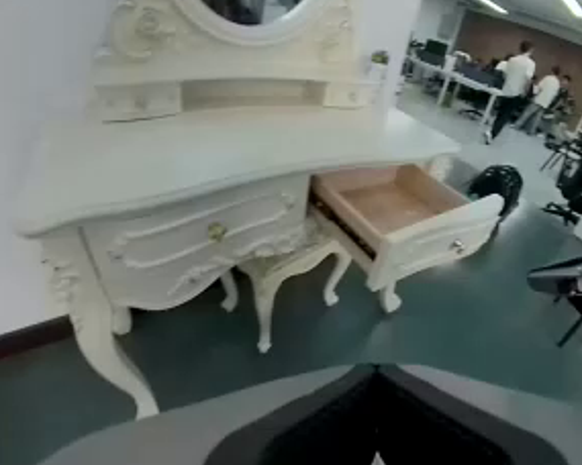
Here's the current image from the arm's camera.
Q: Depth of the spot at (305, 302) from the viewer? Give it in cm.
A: That's 124.5 cm.
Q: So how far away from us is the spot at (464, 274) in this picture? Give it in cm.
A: I'd estimate 144.0 cm.
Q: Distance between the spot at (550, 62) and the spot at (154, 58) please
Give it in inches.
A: The distance is about 248.7 in.
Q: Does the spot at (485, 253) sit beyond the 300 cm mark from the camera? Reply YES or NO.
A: NO.
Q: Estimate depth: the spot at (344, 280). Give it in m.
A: Looks like 1.360 m.
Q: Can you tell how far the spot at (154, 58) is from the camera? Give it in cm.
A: I'd say 65.5 cm.
